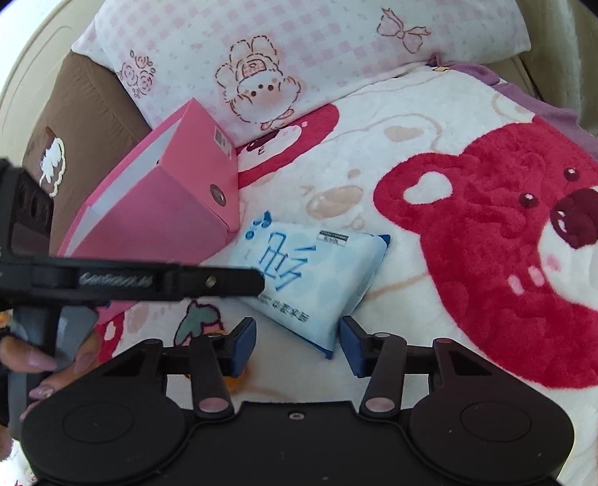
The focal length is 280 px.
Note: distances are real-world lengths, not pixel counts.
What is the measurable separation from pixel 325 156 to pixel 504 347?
23.2 centimetres

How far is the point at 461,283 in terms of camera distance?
13.5cm

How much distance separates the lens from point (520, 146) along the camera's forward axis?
0.516 feet

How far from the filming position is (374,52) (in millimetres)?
305

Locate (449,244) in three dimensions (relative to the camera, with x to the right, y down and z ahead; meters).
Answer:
(0.090, 0.000, 0.151)

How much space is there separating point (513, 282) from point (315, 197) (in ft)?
0.569

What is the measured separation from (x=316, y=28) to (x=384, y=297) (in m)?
0.342

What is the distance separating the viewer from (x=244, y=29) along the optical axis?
291 millimetres

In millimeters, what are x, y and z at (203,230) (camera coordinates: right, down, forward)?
(-90, -13, 257)

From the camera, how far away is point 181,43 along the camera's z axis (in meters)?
0.297

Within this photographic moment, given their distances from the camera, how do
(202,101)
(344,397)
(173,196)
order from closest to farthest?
(344,397), (173,196), (202,101)

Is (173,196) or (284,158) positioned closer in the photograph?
(173,196)

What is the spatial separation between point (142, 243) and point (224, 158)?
14.8cm

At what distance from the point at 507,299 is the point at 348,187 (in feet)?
0.504

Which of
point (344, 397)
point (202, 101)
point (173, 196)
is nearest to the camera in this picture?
point (344, 397)

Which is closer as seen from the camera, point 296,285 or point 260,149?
point 296,285

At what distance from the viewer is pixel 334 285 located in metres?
0.143

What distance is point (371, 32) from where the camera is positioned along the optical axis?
28.7 cm

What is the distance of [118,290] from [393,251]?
0.156 meters

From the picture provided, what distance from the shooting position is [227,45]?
1.003ft

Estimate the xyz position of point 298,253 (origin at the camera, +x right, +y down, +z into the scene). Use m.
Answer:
(0.000, 0.006, 0.170)

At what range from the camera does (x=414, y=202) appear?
0.186 m

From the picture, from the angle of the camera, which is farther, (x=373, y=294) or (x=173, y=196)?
(x=173, y=196)
